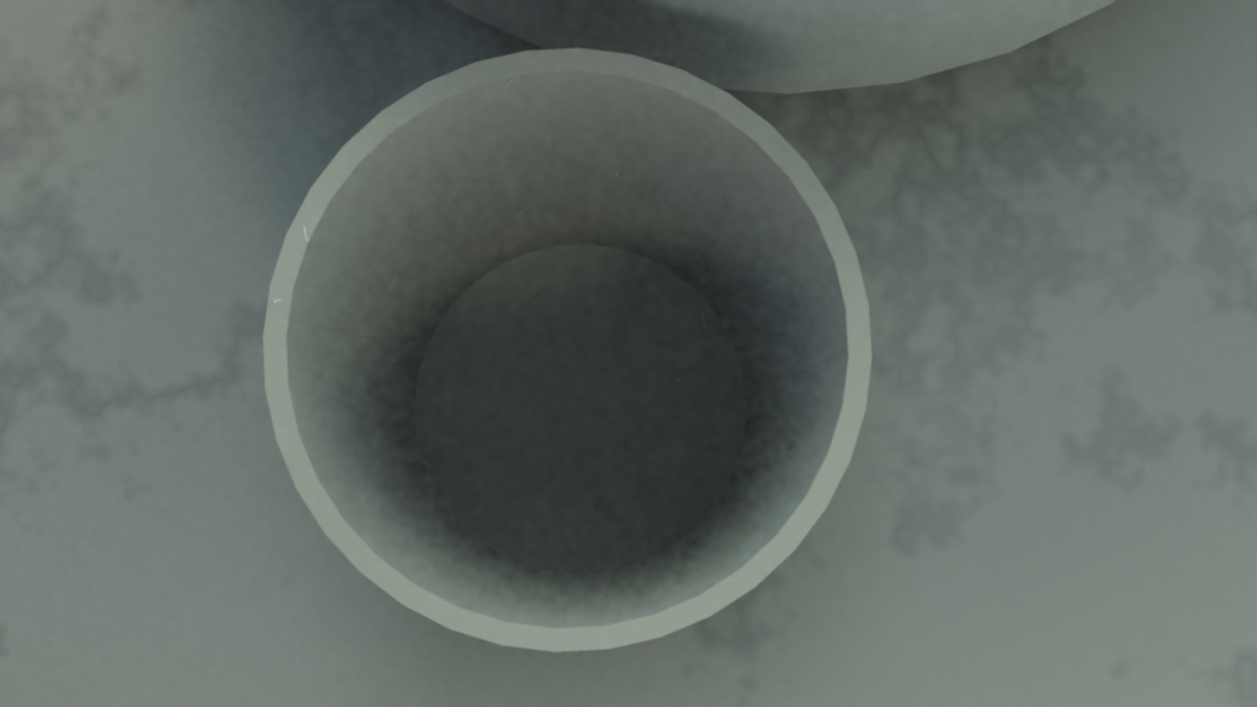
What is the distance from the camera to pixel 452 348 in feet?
1.874

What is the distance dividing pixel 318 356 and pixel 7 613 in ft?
0.278

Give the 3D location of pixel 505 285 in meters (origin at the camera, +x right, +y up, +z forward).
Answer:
(-0.018, 0.010, 0.572)

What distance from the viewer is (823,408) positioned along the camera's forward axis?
1.671 ft

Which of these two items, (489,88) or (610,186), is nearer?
(489,88)

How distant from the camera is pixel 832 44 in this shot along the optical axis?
21.27 inches

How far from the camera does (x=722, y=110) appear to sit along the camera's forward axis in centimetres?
50.1

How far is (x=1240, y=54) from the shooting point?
0.579 metres

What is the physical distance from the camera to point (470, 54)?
0.581m

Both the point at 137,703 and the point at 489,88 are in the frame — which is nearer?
the point at 489,88

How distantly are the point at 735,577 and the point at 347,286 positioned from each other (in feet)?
0.230

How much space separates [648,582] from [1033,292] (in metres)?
0.082

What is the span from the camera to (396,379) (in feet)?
1.831

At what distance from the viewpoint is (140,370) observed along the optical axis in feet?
1.888

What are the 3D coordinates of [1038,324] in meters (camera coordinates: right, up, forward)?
(0.061, 0.004, 0.575)

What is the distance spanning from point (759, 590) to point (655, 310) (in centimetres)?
4.4

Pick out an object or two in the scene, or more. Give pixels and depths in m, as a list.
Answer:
- cup (566, 350): 0.571 m
